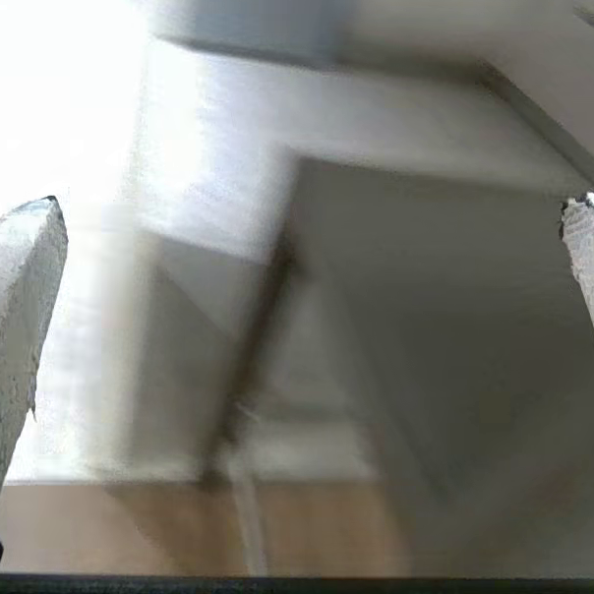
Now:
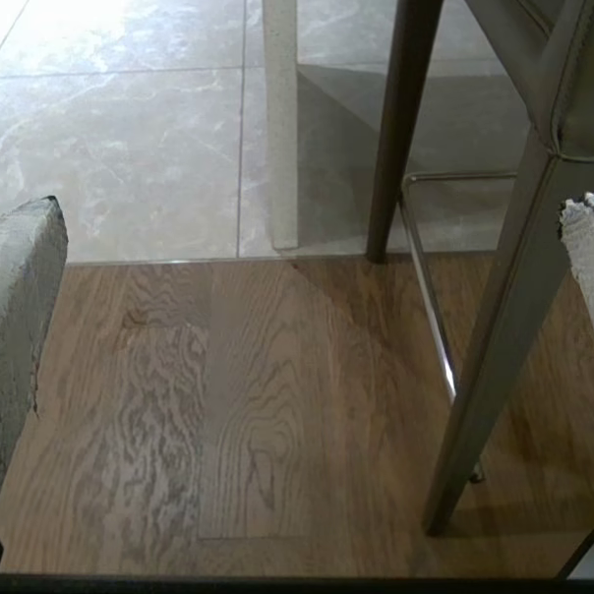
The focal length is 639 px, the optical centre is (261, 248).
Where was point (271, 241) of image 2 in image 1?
[96, 459]
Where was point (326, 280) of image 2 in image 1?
[148, 514]
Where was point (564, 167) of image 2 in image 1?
out of view
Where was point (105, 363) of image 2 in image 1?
out of view
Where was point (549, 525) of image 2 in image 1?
out of view
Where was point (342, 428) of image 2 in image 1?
out of view
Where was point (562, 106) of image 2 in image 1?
out of view
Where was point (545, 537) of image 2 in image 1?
out of view
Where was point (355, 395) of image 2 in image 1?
out of view
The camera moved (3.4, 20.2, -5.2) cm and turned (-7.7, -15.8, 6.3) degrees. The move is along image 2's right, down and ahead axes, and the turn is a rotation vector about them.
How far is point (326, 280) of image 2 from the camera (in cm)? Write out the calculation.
Match in image 1: (148, 514)
Lens distortion: small
With the camera's turn undone = (148, 514) rotated by (7.7, 15.8, -6.3) degrees = (350, 418)
Disparity in y = 418 - 280 = 138 px
Pixels from centre = 418 - 248 = 170 px
Depth = (focal length × move down - pixels from centre × move ahead) / disparity = (639 × 20.2 - 170 × (-5.2)) / 138 = (12907.8 - (-884)) / 138 = 13791.8 / 138 = 99.9 cm
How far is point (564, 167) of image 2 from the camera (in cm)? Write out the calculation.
Match in image 1: out of view, so can't triangulate
Depth by eye ≈ 35.9 cm
